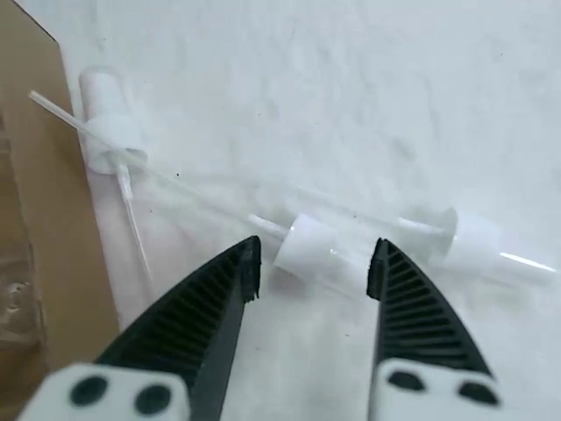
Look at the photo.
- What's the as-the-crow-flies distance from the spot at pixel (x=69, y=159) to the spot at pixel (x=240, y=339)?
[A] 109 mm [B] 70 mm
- [A]
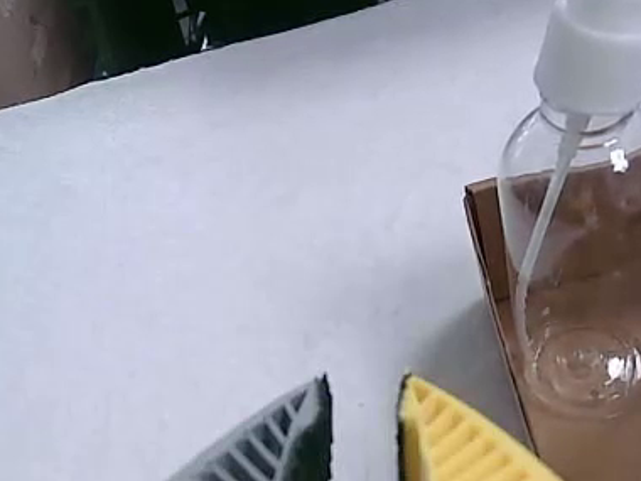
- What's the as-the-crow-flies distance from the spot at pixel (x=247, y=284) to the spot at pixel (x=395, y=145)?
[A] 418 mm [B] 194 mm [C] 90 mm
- [C]
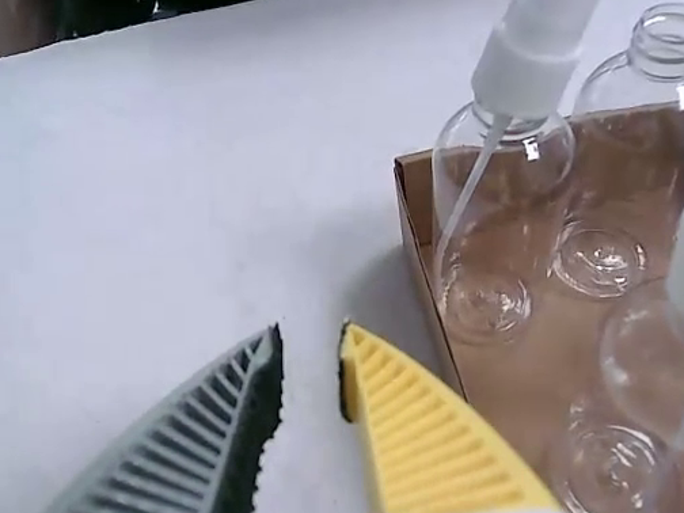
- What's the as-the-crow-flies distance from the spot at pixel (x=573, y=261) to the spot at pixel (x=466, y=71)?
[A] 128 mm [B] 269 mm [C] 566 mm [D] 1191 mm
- [A]
